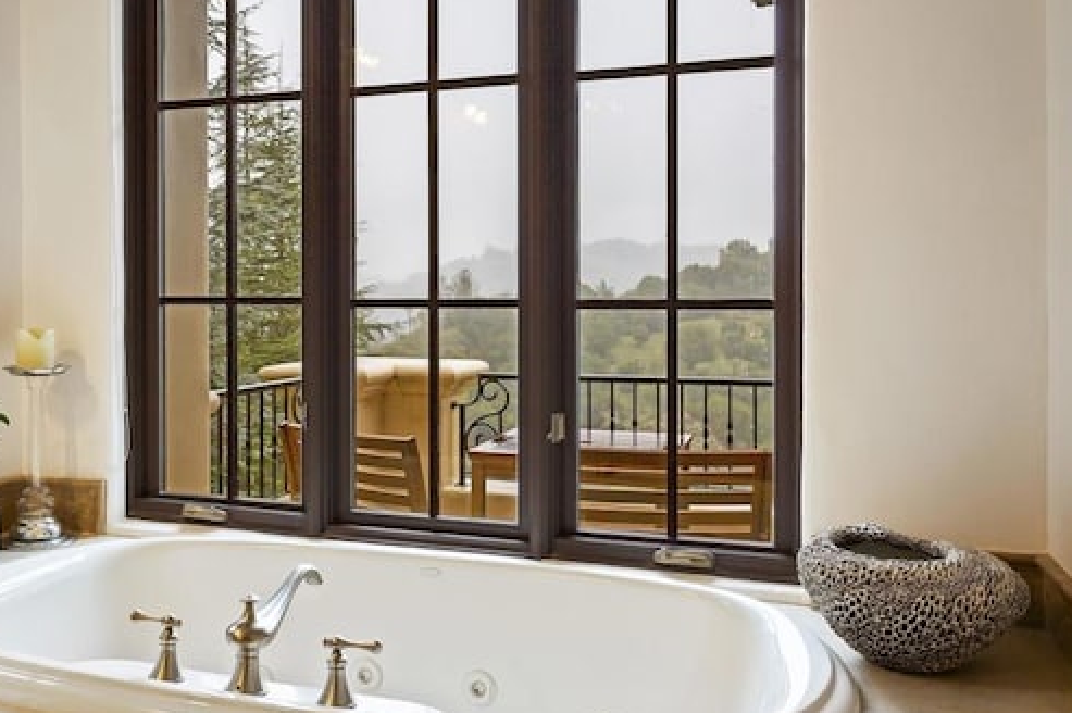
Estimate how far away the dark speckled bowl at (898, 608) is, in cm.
131.6
